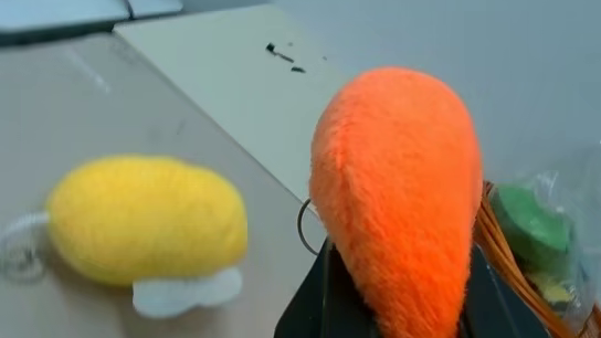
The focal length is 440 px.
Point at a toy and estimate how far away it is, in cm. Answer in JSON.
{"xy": [138, 221], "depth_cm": 19.3}
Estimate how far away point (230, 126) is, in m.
0.379
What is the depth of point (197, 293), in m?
0.212
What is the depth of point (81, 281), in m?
0.197
